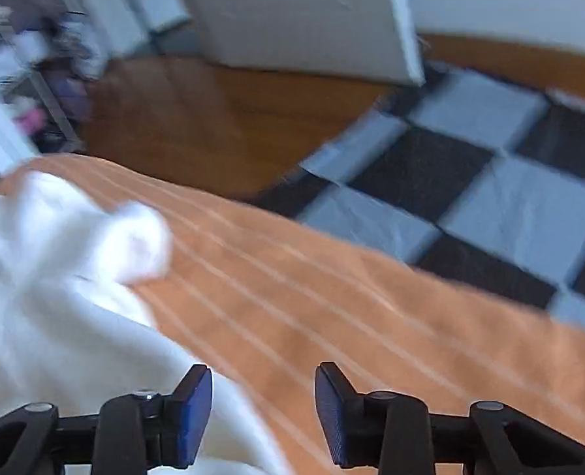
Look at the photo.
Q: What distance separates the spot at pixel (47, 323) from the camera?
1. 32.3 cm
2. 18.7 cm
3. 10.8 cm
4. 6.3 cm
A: 1
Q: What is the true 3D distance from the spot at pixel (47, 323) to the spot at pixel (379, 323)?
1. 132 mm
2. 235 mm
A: 2
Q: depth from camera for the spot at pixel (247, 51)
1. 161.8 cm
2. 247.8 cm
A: 1
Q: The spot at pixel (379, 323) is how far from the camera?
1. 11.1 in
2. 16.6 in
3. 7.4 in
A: 1
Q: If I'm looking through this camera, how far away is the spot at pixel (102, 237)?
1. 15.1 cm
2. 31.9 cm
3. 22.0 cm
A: 2
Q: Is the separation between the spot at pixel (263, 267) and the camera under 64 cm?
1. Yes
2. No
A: 1
